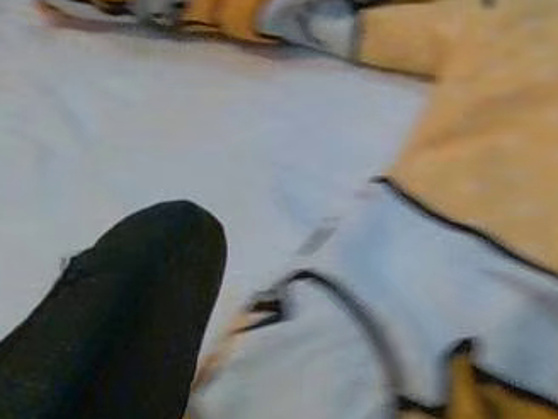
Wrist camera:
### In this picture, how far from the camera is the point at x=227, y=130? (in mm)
Around 482 millimetres

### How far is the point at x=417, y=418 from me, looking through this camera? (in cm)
Around 30.0 centimetres

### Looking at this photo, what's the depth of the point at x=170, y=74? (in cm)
Around 56.7 centimetres

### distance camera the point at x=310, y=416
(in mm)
Around 304 millimetres

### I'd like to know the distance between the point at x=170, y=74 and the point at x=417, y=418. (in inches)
Around 14.3 inches

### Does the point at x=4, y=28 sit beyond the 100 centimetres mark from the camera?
No

